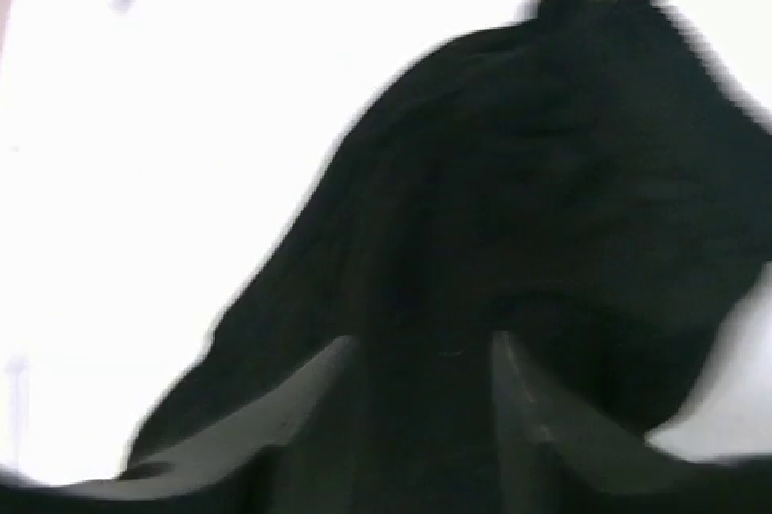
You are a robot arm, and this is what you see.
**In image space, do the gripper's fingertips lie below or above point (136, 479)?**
Above

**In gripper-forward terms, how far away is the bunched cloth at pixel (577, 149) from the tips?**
10.8 cm

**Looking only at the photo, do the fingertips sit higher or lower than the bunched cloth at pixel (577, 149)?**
Lower

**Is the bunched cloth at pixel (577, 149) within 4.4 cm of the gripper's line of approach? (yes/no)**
No

